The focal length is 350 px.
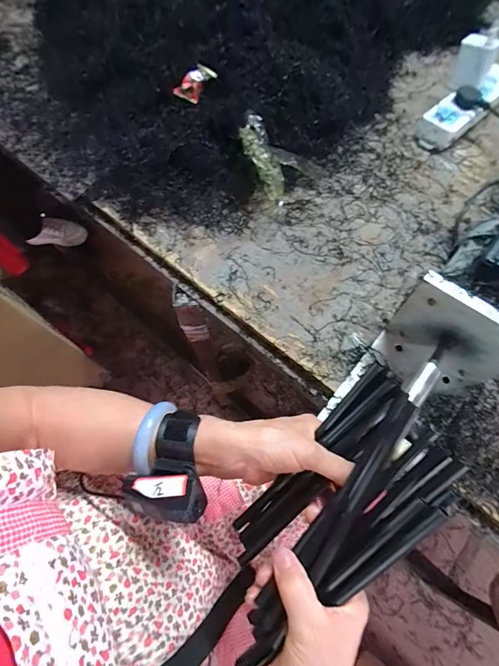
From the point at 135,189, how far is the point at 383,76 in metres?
0.461

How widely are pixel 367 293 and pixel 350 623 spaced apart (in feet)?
1.122

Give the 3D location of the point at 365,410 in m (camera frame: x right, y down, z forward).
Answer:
(0.099, 0.066, 0.295)

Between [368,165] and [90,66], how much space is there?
1.649 feet

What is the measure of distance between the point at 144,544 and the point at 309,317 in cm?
30.5

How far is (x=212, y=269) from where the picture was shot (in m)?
0.475

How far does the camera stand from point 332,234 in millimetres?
495

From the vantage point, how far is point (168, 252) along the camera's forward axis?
0.490 metres

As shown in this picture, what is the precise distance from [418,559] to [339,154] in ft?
3.145

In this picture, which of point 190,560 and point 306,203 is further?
point 306,203

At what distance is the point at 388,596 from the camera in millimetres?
941

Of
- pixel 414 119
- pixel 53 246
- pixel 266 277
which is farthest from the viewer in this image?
pixel 53 246

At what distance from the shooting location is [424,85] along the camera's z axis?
2.020 feet

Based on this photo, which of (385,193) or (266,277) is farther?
(385,193)

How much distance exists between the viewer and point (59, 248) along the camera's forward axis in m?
1.326

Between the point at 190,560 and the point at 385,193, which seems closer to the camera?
the point at 190,560

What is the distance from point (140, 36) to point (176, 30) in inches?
2.22

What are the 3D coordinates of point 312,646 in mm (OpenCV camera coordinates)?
(42, 212, 235)

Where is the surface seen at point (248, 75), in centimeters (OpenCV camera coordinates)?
(-0.1, -37.0, 50.0)

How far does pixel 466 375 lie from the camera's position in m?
0.382

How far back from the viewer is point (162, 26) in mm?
517

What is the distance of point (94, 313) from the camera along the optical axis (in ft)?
4.475

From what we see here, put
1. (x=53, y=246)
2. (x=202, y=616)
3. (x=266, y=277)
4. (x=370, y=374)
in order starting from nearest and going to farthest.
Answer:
(x=370, y=374) → (x=202, y=616) → (x=266, y=277) → (x=53, y=246)
